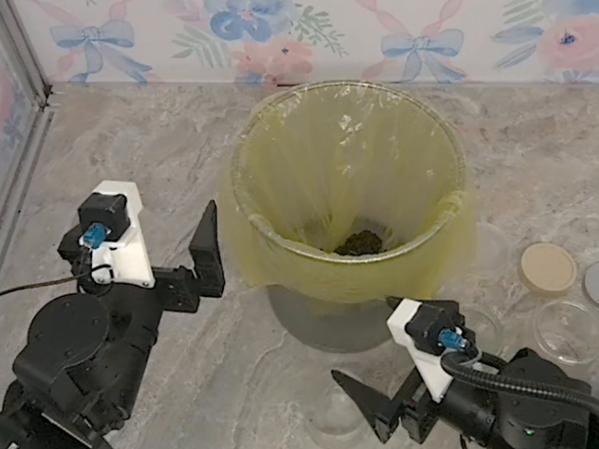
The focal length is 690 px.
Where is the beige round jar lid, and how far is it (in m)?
(546, 266), 0.992 m
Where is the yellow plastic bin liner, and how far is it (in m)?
(373, 175), 0.896 m
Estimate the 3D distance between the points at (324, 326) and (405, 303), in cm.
37.2
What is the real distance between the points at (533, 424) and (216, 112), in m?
0.815
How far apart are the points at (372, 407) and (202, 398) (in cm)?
35.2
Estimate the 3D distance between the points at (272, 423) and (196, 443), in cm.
9.6
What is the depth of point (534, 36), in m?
1.197
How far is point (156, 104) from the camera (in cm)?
121.0
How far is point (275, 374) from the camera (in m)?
0.909
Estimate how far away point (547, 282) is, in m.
0.979
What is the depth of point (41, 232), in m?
1.046
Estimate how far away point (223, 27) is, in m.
1.179
